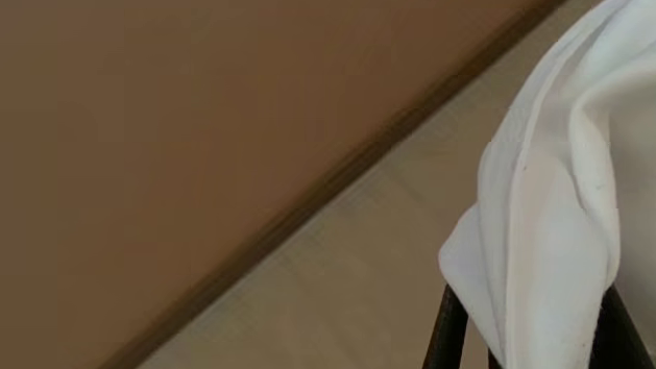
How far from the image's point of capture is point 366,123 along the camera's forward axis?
0.95m

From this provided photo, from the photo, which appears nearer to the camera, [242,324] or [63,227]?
[63,227]

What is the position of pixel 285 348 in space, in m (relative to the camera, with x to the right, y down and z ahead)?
(-0.055, 0.219, 0.908)

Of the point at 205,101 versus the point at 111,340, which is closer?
the point at 205,101

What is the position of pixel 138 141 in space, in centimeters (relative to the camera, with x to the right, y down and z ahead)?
(-20.1, -4.4, 80.0)

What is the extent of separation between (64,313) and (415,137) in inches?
20.12

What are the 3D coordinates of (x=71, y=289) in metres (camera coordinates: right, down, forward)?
(-0.302, 0.129, 0.877)

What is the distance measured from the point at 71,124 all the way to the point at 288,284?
34.8 cm

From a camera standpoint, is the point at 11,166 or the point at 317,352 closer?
the point at 11,166

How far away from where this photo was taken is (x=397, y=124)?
0.98 m

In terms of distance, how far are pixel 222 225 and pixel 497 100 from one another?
0.42 metres

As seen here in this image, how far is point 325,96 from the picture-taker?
0.89 metres

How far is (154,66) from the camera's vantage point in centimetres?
75.8

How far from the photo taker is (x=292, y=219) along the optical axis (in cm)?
99.0

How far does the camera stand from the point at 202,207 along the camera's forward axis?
0.91 m

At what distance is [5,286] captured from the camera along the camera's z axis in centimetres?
83.1

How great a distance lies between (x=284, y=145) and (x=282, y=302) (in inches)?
8.46

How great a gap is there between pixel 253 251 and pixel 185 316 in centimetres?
13.1

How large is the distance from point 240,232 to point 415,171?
255 millimetres

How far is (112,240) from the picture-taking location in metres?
0.87

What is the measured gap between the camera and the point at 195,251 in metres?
0.94
